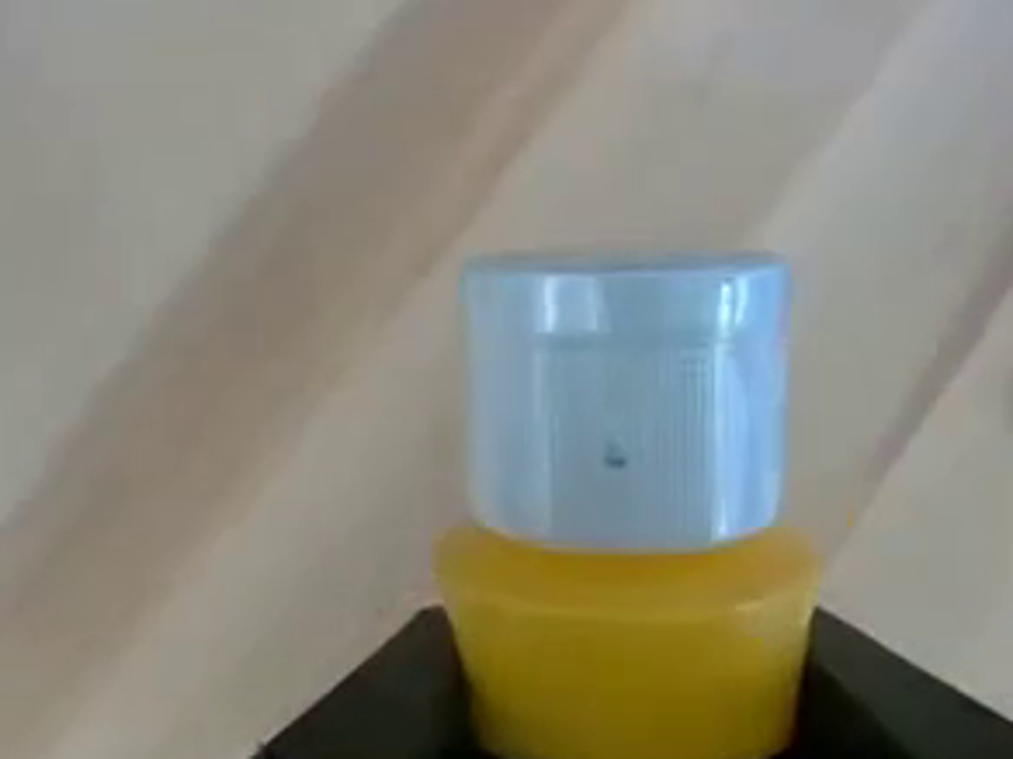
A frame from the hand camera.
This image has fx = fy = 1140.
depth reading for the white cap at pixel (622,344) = 0.08 meters
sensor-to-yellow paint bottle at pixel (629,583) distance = 0.09 meters
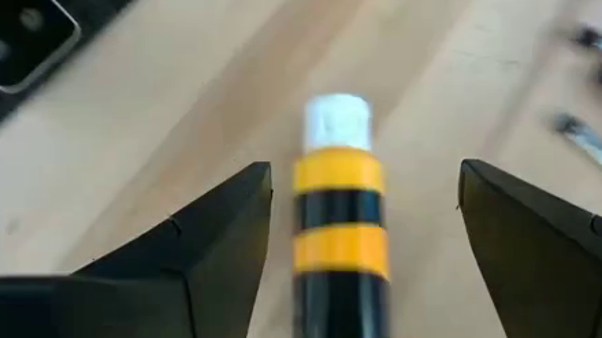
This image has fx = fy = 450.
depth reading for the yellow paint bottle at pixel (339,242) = 0.15 meters
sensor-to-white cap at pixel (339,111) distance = 0.17 meters
